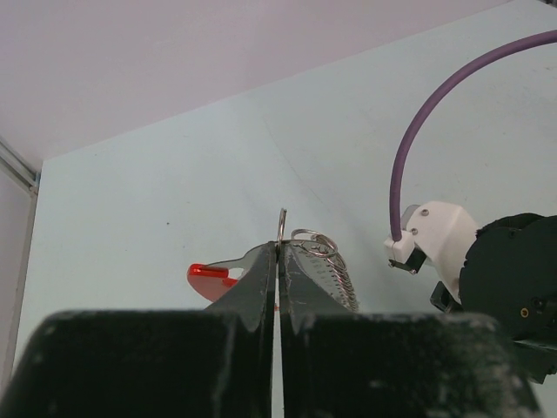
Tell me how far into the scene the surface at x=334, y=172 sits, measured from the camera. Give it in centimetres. 52.8
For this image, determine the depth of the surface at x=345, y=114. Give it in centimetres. 60.4
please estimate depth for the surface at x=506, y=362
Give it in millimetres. 32
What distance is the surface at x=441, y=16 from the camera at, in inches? 28.1
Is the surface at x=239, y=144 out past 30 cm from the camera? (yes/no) Yes
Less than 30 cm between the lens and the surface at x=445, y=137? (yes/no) No
